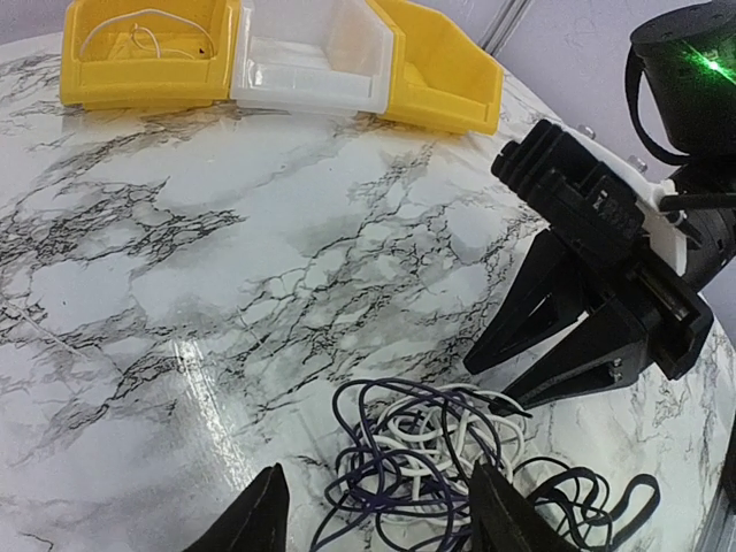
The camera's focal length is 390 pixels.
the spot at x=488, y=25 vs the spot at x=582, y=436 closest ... spot at x=582, y=436
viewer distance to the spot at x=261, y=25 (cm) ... 32.9
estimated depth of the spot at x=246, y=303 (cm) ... 18.6
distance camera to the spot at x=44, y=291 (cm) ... 14.4
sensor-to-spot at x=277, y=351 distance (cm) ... 17.8
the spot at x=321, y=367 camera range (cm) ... 18.2
